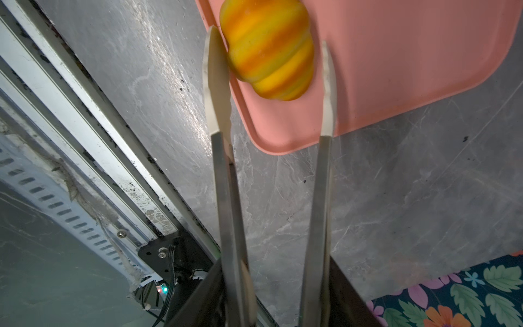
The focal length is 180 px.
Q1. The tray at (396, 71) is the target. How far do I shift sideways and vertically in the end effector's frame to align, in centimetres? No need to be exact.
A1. Move the gripper 13 cm right and 8 cm up.

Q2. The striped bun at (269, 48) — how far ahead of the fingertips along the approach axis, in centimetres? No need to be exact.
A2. Approximately 8 cm.

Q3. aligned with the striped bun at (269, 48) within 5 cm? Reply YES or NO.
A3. NO.

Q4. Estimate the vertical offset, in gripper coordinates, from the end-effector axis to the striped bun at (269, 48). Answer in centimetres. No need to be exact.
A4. It's 9 cm up in the gripper's frame.

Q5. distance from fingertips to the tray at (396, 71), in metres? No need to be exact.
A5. Close to 0.20 m.

